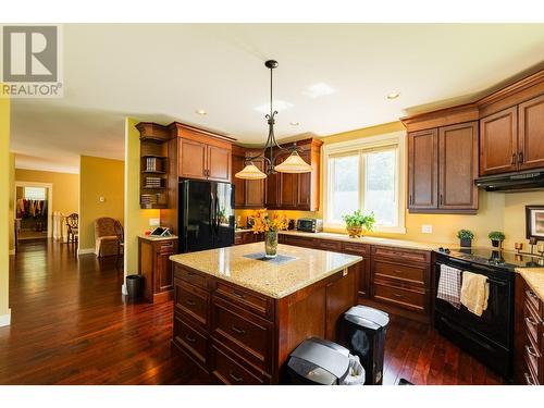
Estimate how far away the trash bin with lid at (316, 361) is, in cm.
134.9
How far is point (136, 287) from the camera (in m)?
3.420
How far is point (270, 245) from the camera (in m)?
2.244
